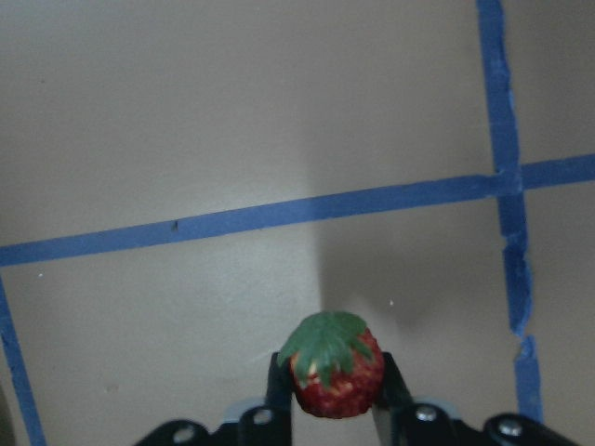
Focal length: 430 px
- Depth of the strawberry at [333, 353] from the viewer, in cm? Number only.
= 12.3
